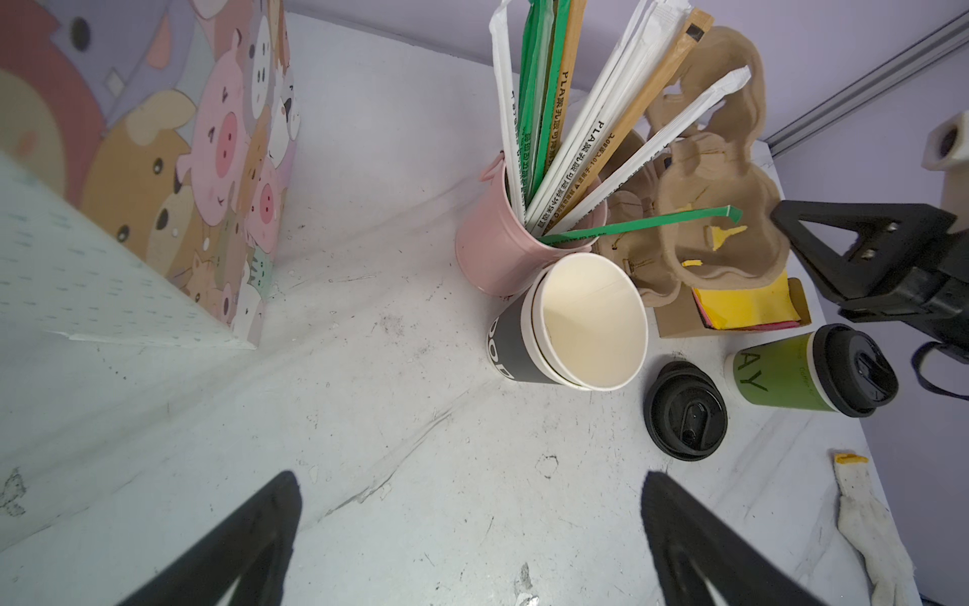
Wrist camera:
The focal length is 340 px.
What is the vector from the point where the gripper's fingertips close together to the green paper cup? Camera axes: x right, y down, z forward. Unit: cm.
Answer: (34.6, 1.8, 24.4)
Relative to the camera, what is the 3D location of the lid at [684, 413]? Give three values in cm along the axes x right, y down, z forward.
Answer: (22.0, 11.4, 36.0)
